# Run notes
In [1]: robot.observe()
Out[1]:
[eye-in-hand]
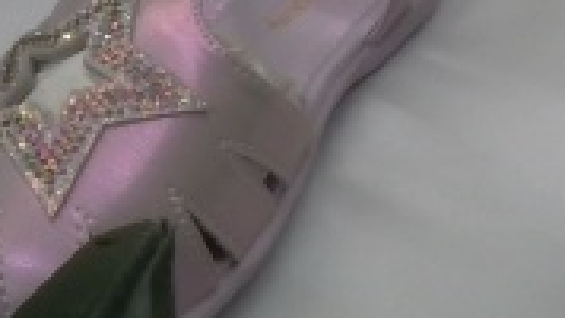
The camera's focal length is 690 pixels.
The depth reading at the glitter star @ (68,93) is 12.7 centimeters.
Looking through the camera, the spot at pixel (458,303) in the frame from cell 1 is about 14.4 centimeters away.
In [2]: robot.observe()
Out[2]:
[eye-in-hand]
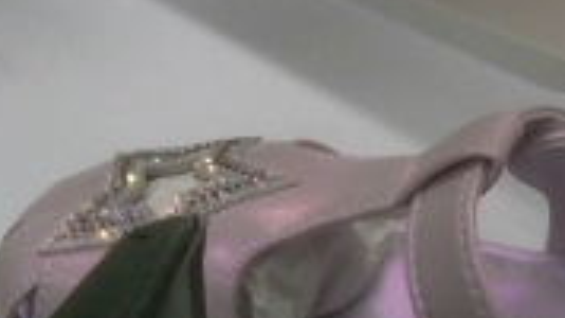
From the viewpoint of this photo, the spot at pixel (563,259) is 15.2 centimeters away.
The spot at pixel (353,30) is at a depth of 26.6 centimeters.
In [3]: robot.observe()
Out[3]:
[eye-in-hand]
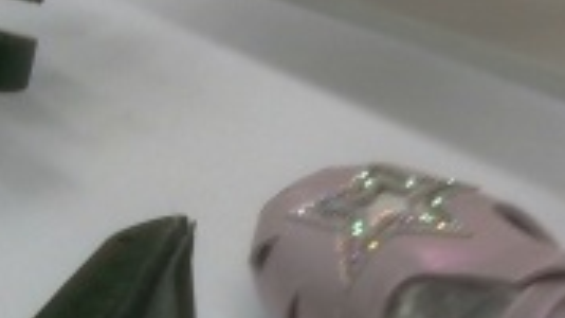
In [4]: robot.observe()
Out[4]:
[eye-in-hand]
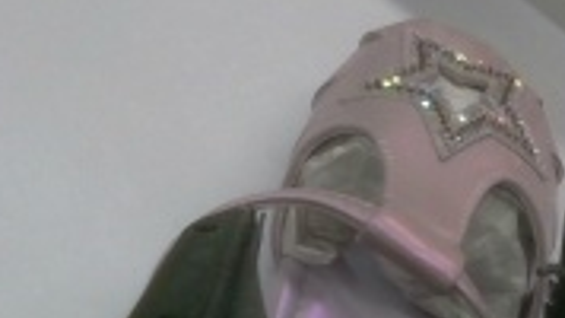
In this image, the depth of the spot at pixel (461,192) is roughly 12.5 centimeters.
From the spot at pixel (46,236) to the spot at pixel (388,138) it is 9.7 centimeters.
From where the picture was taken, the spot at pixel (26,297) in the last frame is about 16.7 centimeters away.
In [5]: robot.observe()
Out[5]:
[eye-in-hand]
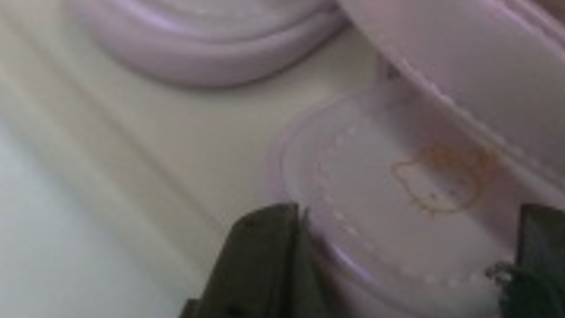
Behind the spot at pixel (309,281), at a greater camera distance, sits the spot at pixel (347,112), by 3.8 centimeters.
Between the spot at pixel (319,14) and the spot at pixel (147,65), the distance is 3.7 centimeters.
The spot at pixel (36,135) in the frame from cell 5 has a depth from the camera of 13.4 centimeters.
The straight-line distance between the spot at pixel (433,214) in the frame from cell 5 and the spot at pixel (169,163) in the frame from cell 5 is 5.1 centimeters.
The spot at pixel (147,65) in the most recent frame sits 13.7 centimeters from the camera.
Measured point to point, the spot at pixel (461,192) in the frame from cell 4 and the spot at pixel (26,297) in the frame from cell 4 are 10.6 centimeters apart.
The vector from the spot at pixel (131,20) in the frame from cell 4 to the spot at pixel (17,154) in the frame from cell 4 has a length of 6.2 centimeters.
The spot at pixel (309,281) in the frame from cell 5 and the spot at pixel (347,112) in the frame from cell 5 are 4.6 centimeters apart.
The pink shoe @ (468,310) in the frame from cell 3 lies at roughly 15.2 centimeters from the camera.
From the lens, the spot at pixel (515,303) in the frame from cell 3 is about 14.4 centimeters away.
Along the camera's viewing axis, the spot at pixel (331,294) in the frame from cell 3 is 17.4 centimeters out.
